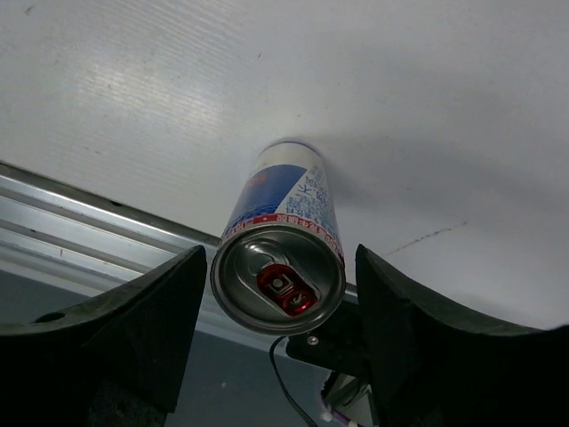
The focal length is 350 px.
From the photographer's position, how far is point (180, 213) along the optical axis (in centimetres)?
27.0

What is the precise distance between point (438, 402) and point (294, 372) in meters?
0.293

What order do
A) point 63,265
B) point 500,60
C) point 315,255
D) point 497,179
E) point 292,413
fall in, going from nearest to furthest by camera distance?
1. point 315,255
2. point 500,60
3. point 497,179
4. point 63,265
5. point 292,413

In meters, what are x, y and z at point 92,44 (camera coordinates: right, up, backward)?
(-0.128, 0.108, -0.223)

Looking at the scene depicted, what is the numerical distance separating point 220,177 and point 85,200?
108 millimetres

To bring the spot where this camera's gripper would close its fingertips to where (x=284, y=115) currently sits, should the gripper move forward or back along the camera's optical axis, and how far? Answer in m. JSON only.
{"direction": "forward", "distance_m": 0.088}

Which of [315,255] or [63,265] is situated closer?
[315,255]

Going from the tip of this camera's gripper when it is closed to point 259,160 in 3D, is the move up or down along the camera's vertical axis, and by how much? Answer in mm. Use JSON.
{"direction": "up", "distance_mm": 51}

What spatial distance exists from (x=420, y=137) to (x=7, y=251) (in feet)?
1.111

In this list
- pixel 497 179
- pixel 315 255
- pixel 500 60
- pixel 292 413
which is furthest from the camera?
pixel 292 413

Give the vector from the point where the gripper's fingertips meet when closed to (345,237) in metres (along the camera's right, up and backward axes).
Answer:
(0.047, -0.002, -0.124)

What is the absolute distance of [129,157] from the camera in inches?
9.97

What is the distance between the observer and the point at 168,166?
255 millimetres

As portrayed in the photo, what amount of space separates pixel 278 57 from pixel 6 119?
0.648 ft

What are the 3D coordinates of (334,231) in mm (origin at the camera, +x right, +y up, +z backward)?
(17, -8, -140)

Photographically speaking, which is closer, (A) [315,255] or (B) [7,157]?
(A) [315,255]

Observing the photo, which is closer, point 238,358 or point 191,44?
point 191,44

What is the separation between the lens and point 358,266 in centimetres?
13.9

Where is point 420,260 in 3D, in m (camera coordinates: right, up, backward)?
(0.104, -0.039, -0.280)

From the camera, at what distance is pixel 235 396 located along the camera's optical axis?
13.79 inches

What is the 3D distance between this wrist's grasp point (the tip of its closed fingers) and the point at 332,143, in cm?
12.0

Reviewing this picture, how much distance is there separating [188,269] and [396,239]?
0.626 ft

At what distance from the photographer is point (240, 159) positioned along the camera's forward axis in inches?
9.88

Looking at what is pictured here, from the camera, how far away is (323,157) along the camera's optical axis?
9.77 inches

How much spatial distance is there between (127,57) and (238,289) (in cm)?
18.0

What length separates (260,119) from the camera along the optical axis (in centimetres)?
23.9

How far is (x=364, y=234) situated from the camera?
272 mm
